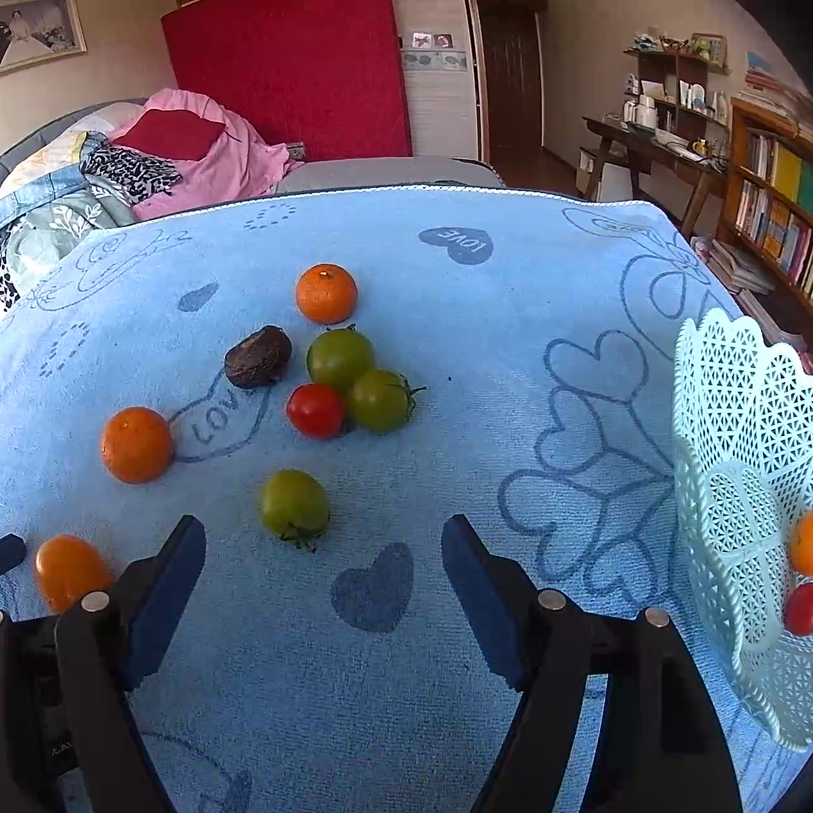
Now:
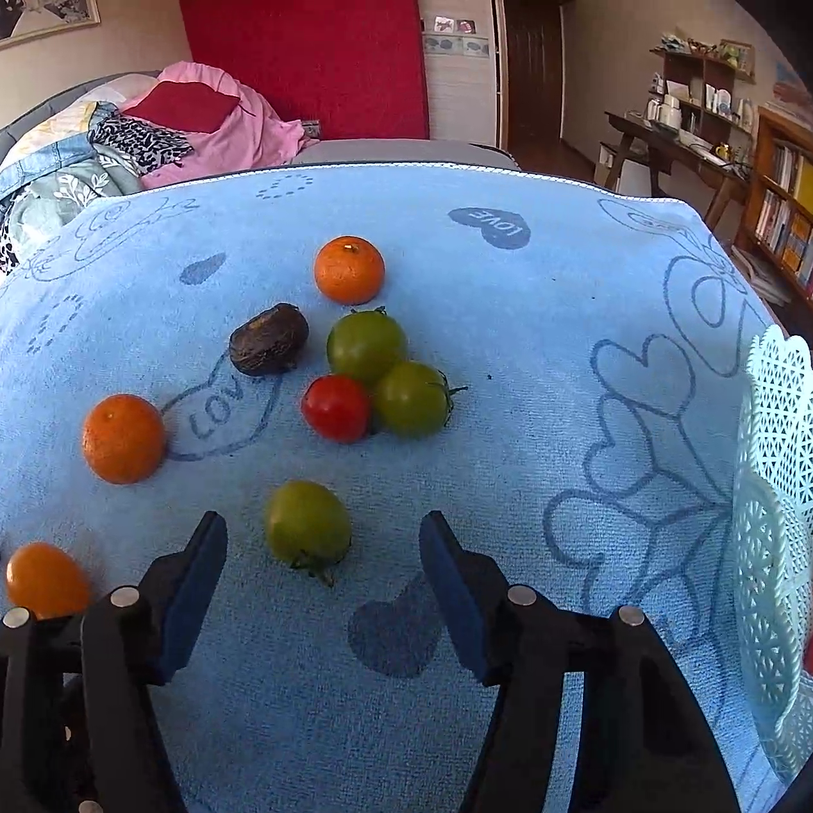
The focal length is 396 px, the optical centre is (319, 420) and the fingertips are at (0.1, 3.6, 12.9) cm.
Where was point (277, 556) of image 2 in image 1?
[270, 534]
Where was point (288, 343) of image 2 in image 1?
[273, 359]
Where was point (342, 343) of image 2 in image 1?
[319, 356]
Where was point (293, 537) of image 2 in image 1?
[282, 517]
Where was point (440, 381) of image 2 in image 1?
[401, 383]
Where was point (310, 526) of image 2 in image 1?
[295, 508]
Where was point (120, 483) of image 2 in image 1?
[135, 483]
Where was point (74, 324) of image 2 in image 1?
[83, 350]
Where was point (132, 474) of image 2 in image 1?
[145, 475]
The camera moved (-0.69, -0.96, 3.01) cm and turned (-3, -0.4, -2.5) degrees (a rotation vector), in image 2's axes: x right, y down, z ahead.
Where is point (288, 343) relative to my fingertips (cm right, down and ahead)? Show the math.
Match in image 1: (273, 359)
Lens distortion: small
Corrected for the turn = (273, 359) rotated by (3, 0.4, 2.5) degrees = (279, 336)
Shift in x = 279 - 288 = -9 px, too small to triangulate
Estimated depth ≈ 17.2 cm
Right of the camera = (x - centre x) · depth / focal length = (288 - 319) · 17.2 / 396 = -1.3 cm
Down from the camera = (y - centre y) · depth / focal length = (343 - 420) · 17.2 / 396 = -3.3 cm
Offset = (right, down, depth) - fingertips = (-1.3, -3.3, 17.2) - (0.1, 3.6, 12.9) = (-1.4, -6.9, 4.3) cm
Would the fingertips close on that exact spot? no
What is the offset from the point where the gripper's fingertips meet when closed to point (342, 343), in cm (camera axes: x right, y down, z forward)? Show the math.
Match in image 1: (319, 356)
Lens distortion: small
Corrected for the turn = (319, 356) rotated by (3, 0.4, 2.5) degrees = (325, 335)
Shift in x = 325 - 342 = -17 px
Pixels from centre = 325 - 319 = 6 px
Depth = (focal length · move right - pixels from centre · move ahead) / shift = (396 · (-0.69) - 6 · 3.01) / (-17) = (-273.24 - 18.06) / (-17) = -291.3 / (-17) = 17.1 cm
Right of the camera = (x - centre x) · depth / focal length = (342 - 319) · 17.1 / 396 = 1.0 cm
Down from the camera = (y - centre y) · depth / focal length = (343 - 420) · 17.1 / 396 = -3.3 cm
Offset = (right, down, depth) - fingertips = (1.0, -3.3, 17.1) - (0.1, 3.6, 12.9) = (0.9, -6.9, 4.2) cm
Would the fingertips close on that exact spot? no
